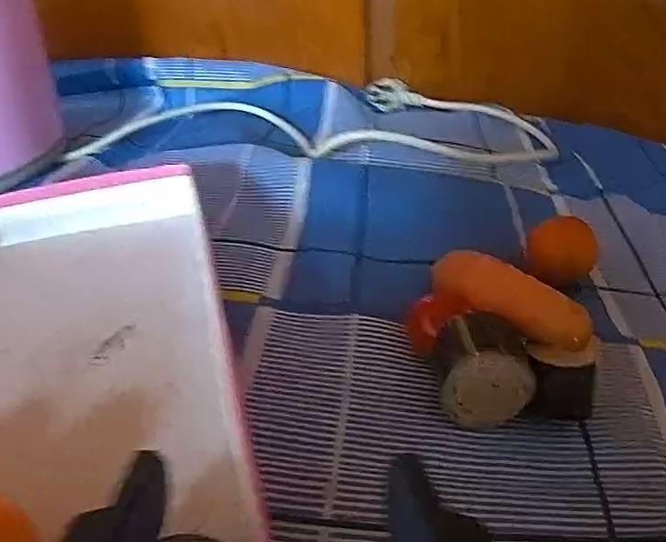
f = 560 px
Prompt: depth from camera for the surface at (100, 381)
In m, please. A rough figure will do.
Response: ~0.19 metres

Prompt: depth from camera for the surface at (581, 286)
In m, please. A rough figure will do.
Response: ~0.28 metres

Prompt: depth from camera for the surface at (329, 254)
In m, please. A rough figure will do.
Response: ~0.29 metres

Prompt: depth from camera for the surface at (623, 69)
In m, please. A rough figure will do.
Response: ~0.48 metres

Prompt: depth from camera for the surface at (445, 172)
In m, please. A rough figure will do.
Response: ~0.37 metres

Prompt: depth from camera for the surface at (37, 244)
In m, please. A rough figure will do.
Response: ~0.28 metres

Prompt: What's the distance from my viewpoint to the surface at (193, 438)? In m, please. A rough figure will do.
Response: ~0.17 metres

